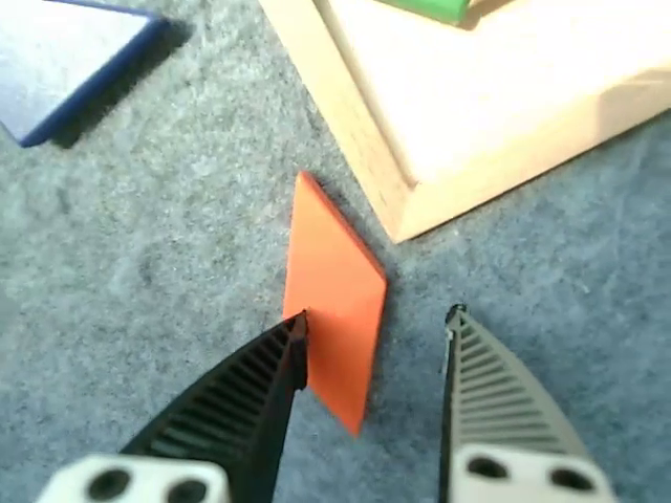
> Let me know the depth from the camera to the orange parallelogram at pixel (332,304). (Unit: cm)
12.4 centimetres
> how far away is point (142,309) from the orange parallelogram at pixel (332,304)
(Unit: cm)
5.5 centimetres
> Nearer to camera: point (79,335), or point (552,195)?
Point (552,195)
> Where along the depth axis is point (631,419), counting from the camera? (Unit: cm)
13.5 centimetres
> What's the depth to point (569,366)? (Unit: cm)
13.1 centimetres
